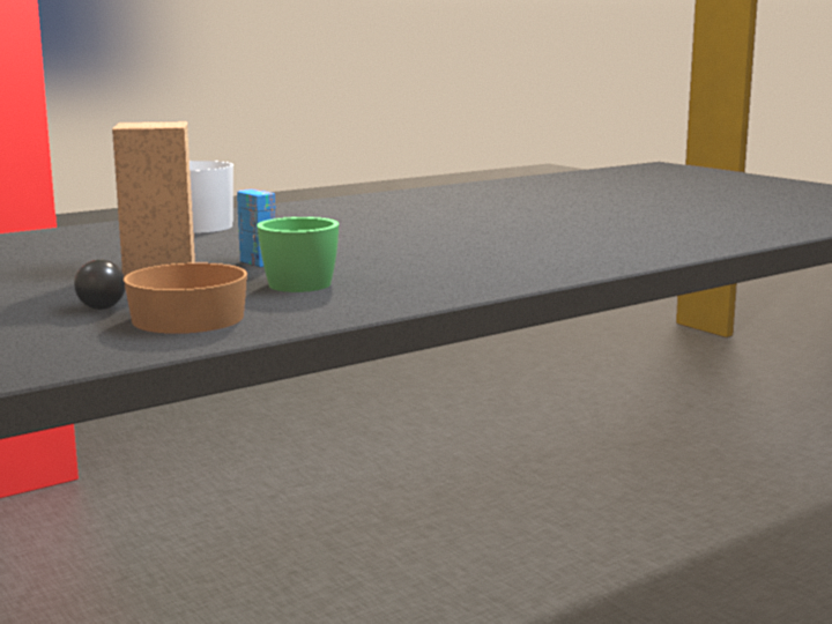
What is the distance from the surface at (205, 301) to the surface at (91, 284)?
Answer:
roughly 11.1 centimeters
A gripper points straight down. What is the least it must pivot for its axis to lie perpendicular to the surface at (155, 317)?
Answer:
roughly 83 deg
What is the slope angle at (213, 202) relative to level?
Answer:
roughly 87 deg
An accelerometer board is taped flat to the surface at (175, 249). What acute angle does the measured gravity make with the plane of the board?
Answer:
roughly 0 deg
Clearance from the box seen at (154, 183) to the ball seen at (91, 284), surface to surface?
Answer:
roughly 8.4 centimeters
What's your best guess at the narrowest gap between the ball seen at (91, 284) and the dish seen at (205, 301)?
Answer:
roughly 1.7 centimeters
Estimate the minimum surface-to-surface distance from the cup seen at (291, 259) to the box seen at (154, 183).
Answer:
roughly 7.0 centimeters
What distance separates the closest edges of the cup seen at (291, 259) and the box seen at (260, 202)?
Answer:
roughly 4.8 centimeters
